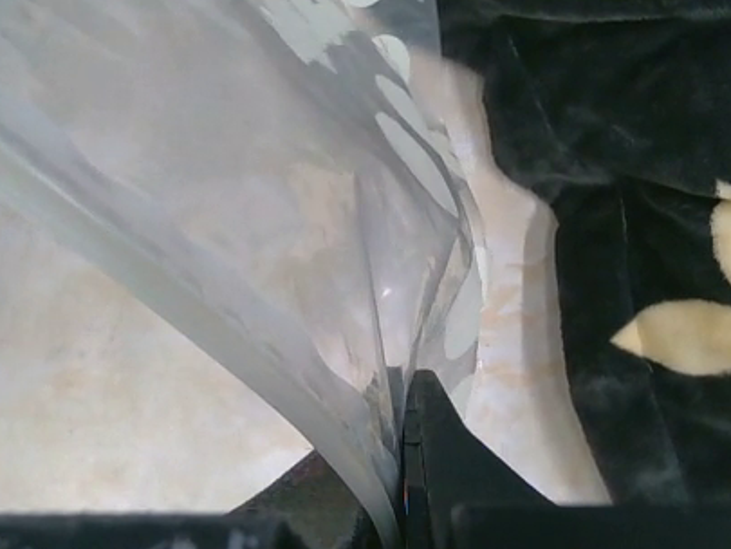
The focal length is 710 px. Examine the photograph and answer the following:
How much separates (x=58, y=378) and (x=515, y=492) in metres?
0.30

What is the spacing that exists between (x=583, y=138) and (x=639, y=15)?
6.8cm

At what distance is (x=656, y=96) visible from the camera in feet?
0.96

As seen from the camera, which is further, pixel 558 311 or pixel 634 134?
pixel 558 311

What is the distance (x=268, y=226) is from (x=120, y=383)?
0.12m

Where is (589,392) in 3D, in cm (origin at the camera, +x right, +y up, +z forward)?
(11.4, -6.0, 35.0)

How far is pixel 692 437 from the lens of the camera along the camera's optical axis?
335 mm

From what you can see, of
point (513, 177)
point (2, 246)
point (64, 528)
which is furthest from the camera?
point (513, 177)

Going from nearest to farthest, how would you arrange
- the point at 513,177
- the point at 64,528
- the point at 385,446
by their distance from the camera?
the point at 64,528 → the point at 385,446 → the point at 513,177

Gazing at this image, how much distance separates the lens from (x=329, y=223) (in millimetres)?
397

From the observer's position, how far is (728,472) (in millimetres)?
328

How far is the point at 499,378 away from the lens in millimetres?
386

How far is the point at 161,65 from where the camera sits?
1.311ft

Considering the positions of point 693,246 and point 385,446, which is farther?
point 693,246

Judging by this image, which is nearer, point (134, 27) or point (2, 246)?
point (2, 246)

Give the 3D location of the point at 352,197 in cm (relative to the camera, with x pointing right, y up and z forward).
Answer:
(-0.6, 4.3, 39.7)

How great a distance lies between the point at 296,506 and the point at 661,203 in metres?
0.30

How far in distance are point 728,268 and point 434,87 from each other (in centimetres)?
17.9

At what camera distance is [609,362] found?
346mm

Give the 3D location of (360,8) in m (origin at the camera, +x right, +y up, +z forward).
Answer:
(-0.002, 0.151, 0.402)

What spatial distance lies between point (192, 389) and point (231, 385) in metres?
0.02

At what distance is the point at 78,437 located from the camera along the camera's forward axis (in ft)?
1.11

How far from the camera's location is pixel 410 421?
0.11 m
